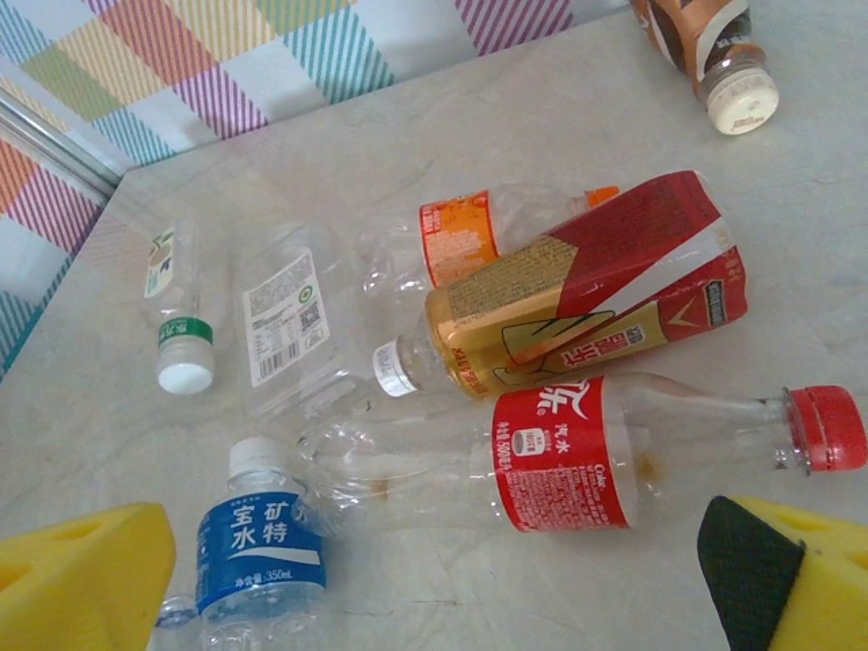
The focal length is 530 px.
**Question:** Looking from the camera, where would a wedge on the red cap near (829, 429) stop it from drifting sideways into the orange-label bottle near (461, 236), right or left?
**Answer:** left

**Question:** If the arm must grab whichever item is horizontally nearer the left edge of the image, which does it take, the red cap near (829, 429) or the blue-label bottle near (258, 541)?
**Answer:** the blue-label bottle

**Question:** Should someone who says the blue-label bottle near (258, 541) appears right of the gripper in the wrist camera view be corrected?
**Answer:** yes

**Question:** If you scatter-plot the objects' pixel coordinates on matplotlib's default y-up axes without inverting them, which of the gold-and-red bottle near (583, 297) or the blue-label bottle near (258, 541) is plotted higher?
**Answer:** the blue-label bottle

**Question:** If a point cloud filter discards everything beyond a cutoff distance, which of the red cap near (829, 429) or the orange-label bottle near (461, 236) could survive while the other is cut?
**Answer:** the red cap

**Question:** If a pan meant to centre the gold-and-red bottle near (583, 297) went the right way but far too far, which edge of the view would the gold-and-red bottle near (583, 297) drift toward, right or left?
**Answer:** left

